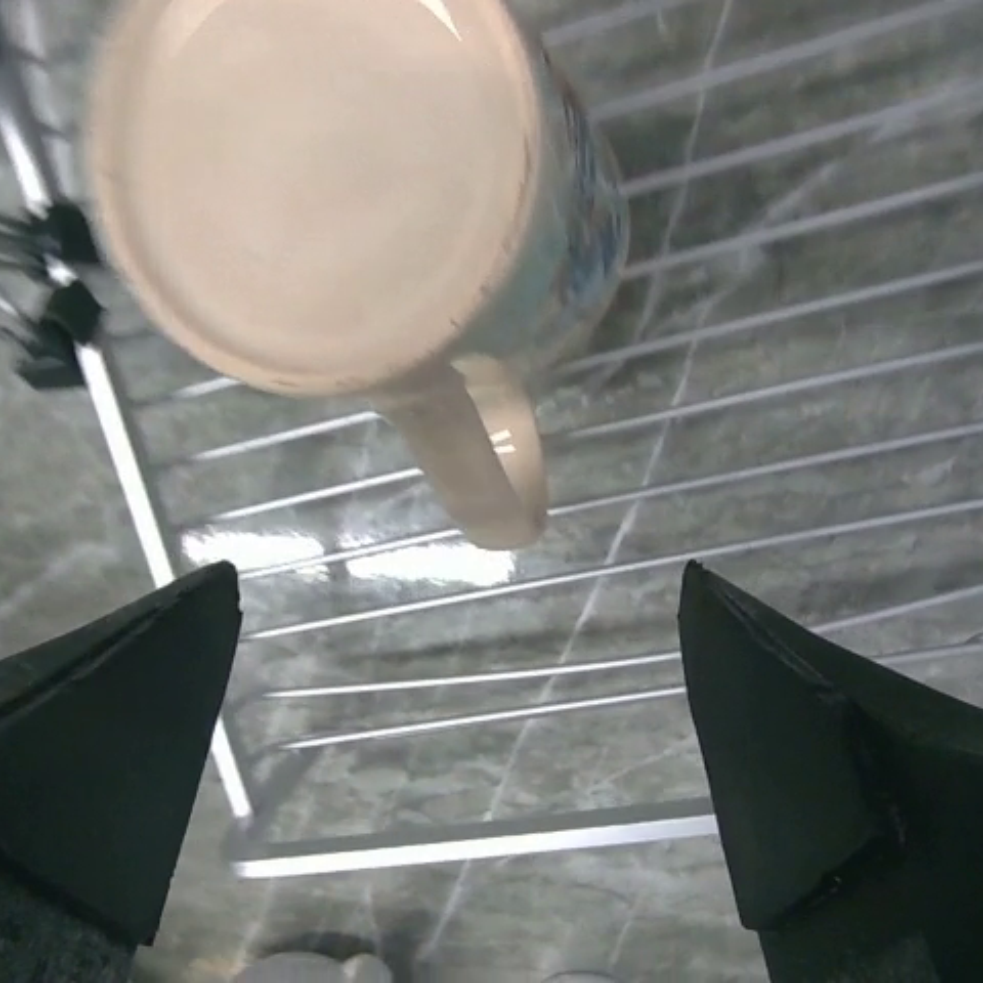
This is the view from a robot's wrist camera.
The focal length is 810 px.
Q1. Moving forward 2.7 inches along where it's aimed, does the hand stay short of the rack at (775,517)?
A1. Yes

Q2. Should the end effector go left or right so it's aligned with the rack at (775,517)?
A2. right

